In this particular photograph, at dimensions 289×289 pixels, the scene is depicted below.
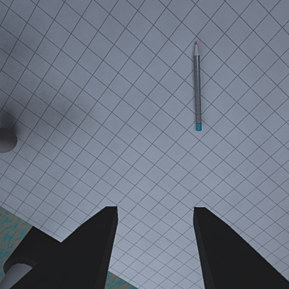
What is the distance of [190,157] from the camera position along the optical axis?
0.42 meters

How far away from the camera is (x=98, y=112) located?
40.2 cm

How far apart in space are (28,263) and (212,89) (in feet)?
1.70

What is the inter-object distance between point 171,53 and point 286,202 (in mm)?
348

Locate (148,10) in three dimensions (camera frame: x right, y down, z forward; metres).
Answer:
(0.006, -0.192, 0.339)

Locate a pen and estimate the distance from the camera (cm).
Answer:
[197, 88], 36.4 cm

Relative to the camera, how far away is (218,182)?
1.418ft

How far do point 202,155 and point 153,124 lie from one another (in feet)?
0.34

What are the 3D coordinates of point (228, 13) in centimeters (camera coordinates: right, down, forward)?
(12.0, -18.7, 33.0)

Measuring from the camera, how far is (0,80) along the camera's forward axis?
0.40 meters

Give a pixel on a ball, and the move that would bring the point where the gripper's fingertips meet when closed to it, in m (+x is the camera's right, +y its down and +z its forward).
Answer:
(2, 140), offset (-0.232, -0.034, 0.298)

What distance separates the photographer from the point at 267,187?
1.401ft

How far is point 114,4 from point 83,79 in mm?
119

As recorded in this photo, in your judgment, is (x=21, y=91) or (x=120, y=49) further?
(x=21, y=91)

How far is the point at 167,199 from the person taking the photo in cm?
45.5

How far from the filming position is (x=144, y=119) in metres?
0.40

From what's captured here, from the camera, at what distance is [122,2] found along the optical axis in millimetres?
338
